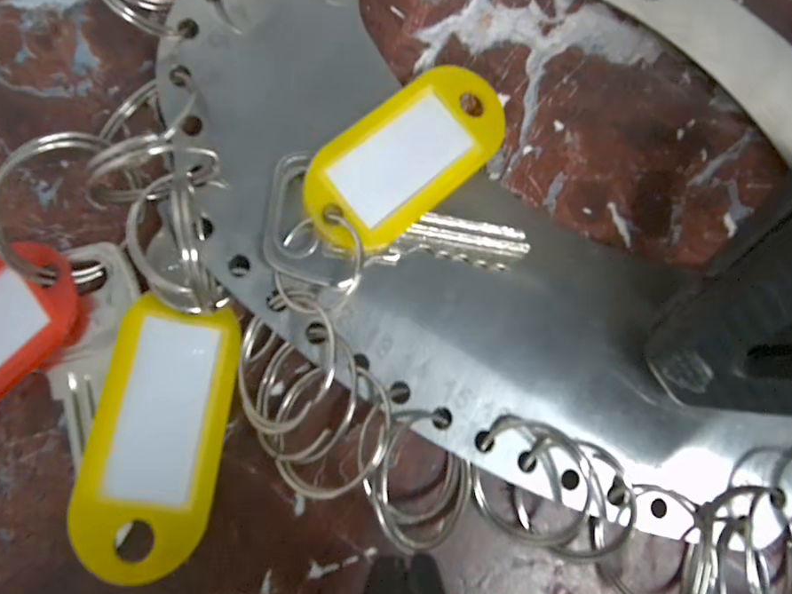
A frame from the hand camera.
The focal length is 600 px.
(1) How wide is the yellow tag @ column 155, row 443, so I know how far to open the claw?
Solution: 2.2 cm
